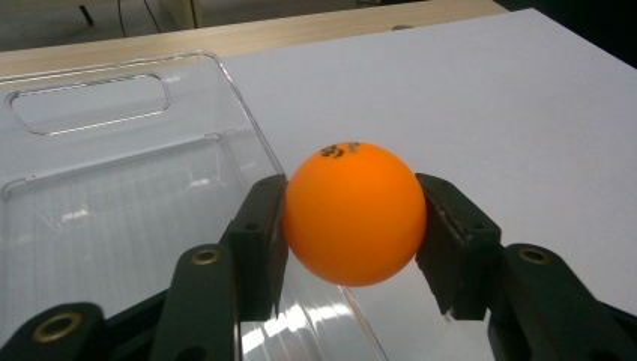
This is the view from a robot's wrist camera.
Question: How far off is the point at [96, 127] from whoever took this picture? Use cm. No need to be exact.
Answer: 23 cm.

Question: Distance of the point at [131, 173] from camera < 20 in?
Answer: Yes.

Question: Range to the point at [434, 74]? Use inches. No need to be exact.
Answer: 15 in.

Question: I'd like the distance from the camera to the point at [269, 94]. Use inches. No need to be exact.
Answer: 13 in.

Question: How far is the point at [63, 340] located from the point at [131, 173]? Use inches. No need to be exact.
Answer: 9 in.

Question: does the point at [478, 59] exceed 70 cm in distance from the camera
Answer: No.

